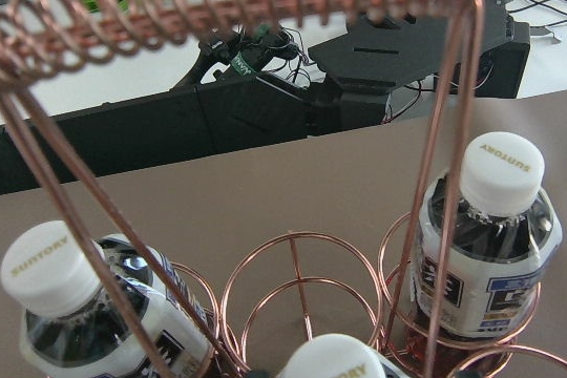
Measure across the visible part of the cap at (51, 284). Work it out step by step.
True size ≈ 3.3 cm
Edge pixels: (21, 235), (70, 313)
Size in the image = √((70 − 21)² + (313 − 235)²) = 92 px
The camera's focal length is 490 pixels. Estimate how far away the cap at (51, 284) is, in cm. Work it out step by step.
Distance from the camera = focal length × true size ÷ size in the image = 490 × 3.3 ÷ 92 = 17.6 cm
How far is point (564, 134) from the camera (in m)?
0.485
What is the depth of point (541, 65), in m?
0.728
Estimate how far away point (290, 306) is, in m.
0.375
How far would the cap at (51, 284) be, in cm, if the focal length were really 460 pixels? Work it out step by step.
Distance from the camera = focal length × true size ÷ size in the image = 460 × 3.3 ÷ 92 = 16.5 cm
